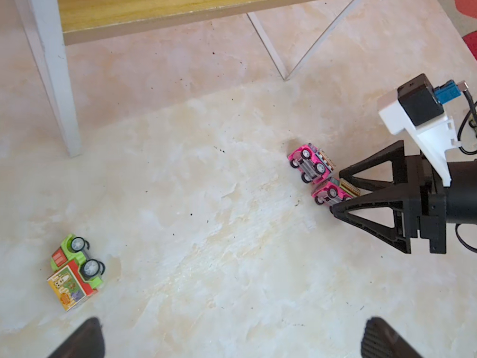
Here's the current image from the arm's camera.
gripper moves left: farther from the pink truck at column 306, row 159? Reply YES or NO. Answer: YES
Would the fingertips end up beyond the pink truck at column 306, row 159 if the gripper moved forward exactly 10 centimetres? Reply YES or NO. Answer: NO
